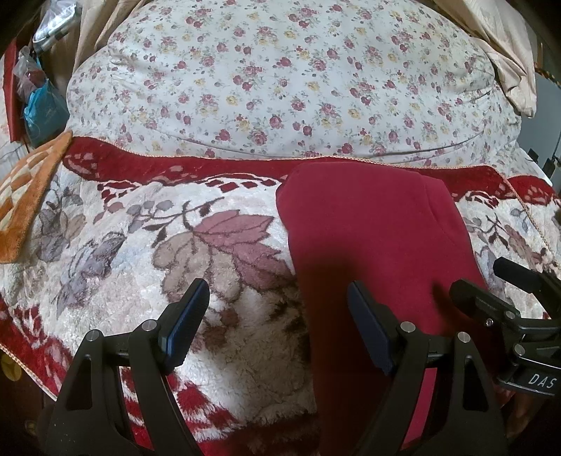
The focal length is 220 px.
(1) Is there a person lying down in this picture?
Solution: No, there is nobody lying down in it.
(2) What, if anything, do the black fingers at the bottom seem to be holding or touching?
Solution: Possibly touching the dark red cloth
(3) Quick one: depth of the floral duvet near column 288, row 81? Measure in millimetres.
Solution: 377mm
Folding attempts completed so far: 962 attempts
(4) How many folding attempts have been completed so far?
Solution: So far, 962 folding attempts have been completed.
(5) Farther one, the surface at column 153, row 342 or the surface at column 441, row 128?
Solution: the surface at column 441, row 128
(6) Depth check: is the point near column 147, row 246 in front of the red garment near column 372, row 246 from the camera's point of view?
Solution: no
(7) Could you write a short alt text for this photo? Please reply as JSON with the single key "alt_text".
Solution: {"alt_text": "Dark red cloth lying on floral bedding, with black gripper fingers in the foreground"}
